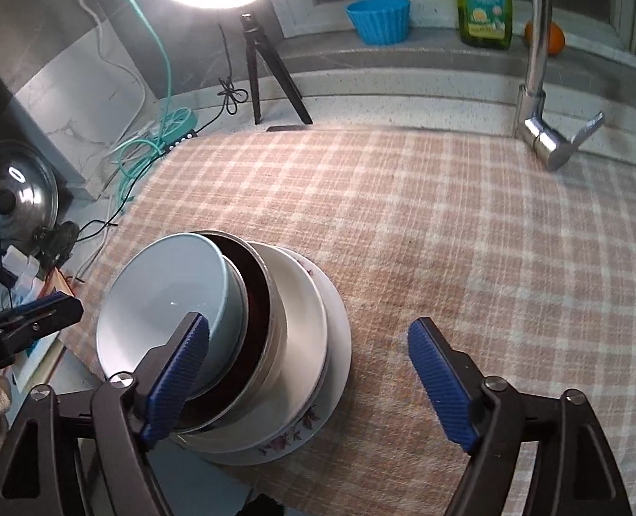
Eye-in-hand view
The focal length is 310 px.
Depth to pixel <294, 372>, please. Pixel <294, 372> sits about 7.8in away.
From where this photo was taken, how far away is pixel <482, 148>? That's 12.6in.
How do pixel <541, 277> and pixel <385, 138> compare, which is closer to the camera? Pixel <541, 277>.
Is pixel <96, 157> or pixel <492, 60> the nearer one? Pixel <492, 60>, by the look of it.
